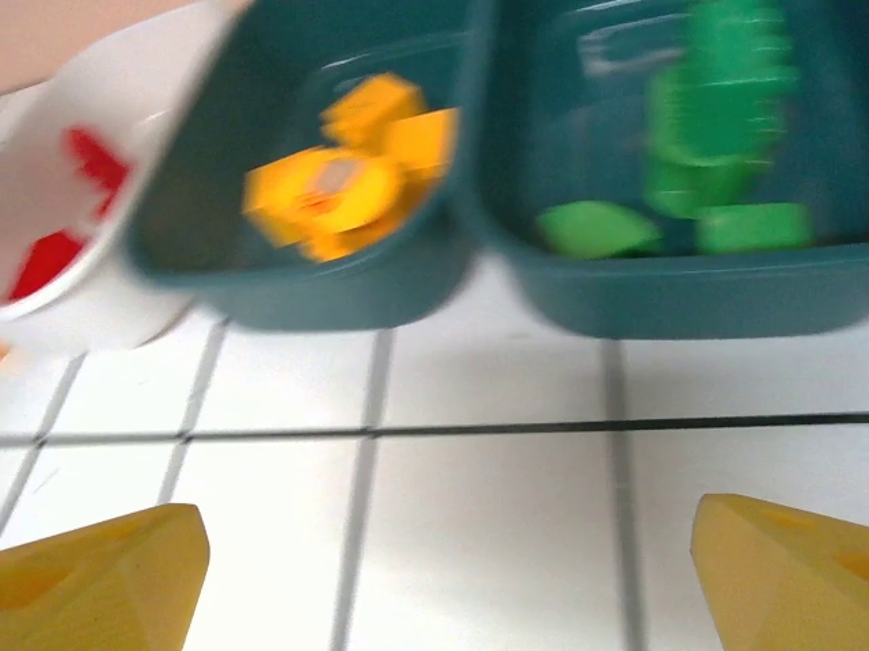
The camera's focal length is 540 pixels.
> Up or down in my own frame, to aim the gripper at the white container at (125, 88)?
up
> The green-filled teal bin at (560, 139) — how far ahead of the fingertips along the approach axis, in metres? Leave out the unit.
0.215
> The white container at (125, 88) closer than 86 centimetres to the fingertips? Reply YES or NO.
YES
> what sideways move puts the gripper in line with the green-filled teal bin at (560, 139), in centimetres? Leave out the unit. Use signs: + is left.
-6.0
